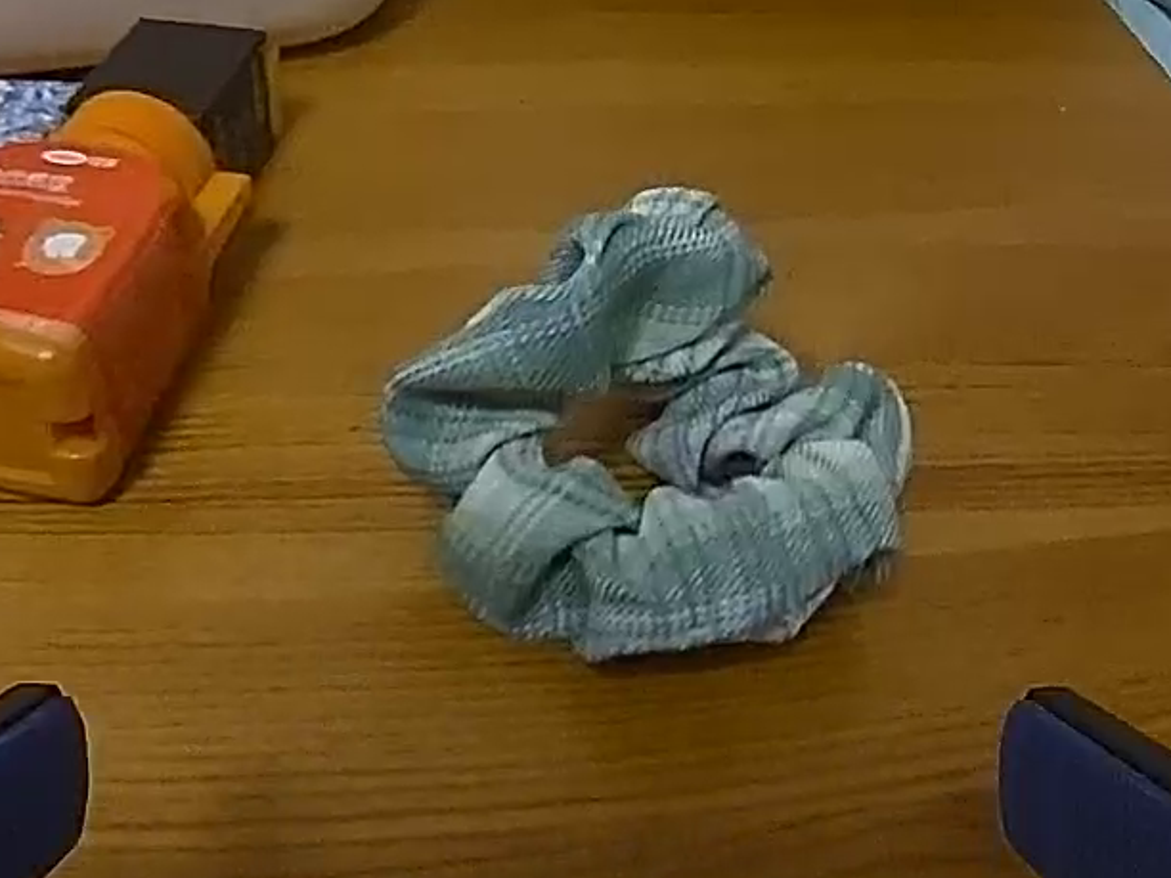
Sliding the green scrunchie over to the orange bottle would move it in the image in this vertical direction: up.
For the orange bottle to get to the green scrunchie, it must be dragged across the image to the right.
